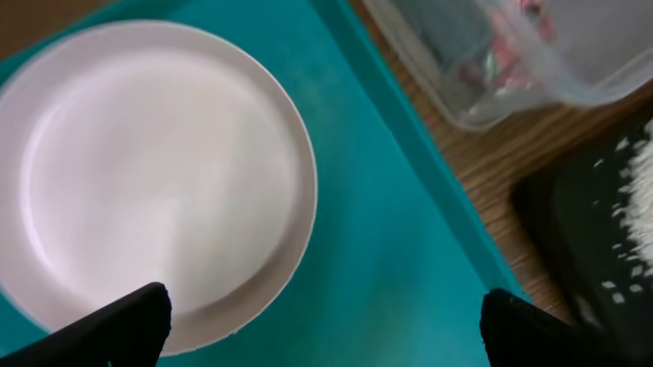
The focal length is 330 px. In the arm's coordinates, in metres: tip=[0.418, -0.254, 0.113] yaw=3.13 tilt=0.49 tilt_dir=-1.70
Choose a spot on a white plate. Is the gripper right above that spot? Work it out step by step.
White plate: pixel (153, 173)
Spot straight below the gripper: (313, 242)
Offset right in the image: about -0.097 m
Offset up in the image: about 0.041 m
Image right, in the arm's axes = (cos(yaw), sin(yaw)) = (cos(3.13), sin(3.13)) = (-1.000, 0.012)
Image up, in the arm's axes = (-sin(yaw), cos(yaw)) = (-0.012, -1.000)
Move = offset right * image right + offset up * image up = -0.097 * (-1.000, 0.012) + 0.041 * (-0.012, -1.000) = (0.097, -0.042) m
Goal = tip + move = (0.418, -0.254) + (0.097, -0.042) = (0.515, -0.296) m
Distance to move = sqrt(0.097^2 + (-0.042)^2) = 0.106 m
Lined up (within 0.02 m)? 0.106 >= 0.02, so no
